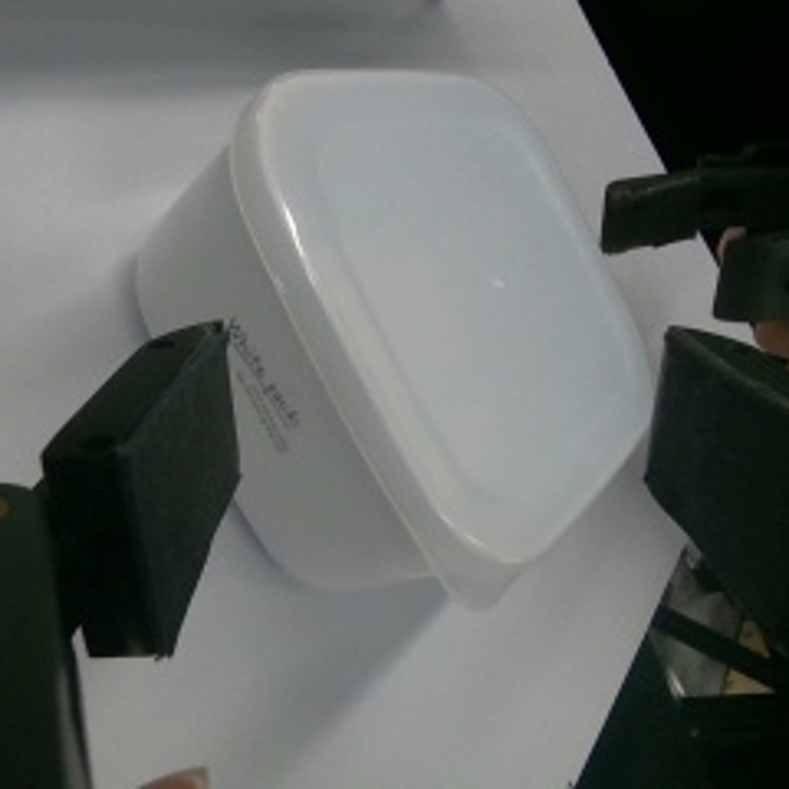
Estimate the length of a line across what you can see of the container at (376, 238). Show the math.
True size ~ 10.7 cm
Opposite edges: (272, 83), (518, 574)
Size in the image = sqrt((518 - 272)**2 + (574 - 83)**2) = 549 px
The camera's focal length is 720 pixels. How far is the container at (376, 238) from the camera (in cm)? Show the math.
Distance = focal length * true size / size in the image = 720 * 10.7 / 549 = 14.0 cm
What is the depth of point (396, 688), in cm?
19.1
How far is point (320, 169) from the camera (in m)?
0.139
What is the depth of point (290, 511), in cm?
16.0
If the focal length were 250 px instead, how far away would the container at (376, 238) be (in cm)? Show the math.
Distance = focal length * true size / size in the image = 250 * 10.7 / 549 = 4.9 cm
